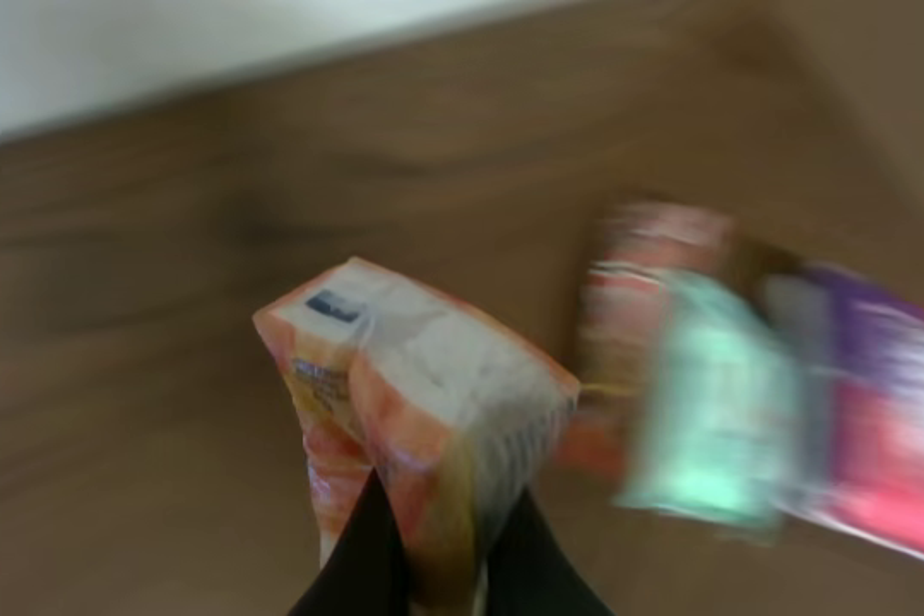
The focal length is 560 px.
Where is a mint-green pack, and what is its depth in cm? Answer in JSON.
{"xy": [716, 433], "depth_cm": 26.2}
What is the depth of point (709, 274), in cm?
32.0
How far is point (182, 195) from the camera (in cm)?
26.9
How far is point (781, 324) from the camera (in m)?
0.317
